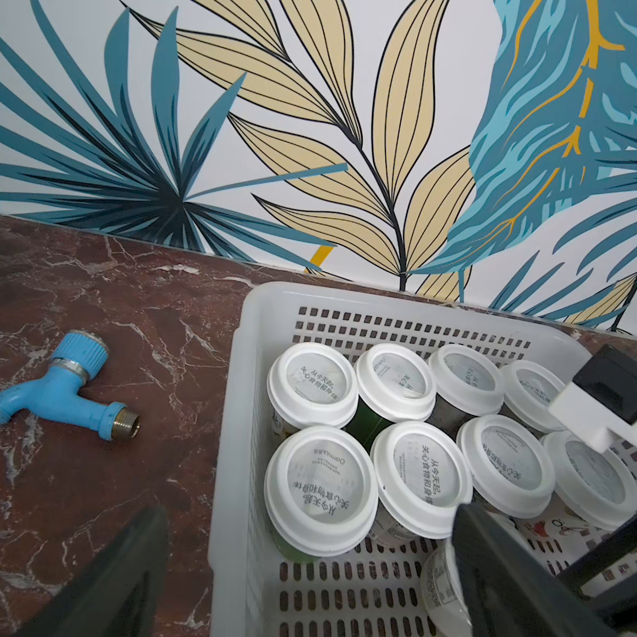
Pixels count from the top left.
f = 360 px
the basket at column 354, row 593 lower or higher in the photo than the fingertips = Lower
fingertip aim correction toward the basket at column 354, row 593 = 3 cm to the right; 19 cm down
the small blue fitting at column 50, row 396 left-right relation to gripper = Left
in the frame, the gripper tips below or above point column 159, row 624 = Above
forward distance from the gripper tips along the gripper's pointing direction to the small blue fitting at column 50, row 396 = 16 cm
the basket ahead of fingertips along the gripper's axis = 8 cm
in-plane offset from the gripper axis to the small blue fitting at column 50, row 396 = 20 cm to the left; 9 cm down
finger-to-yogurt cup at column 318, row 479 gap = 14 cm
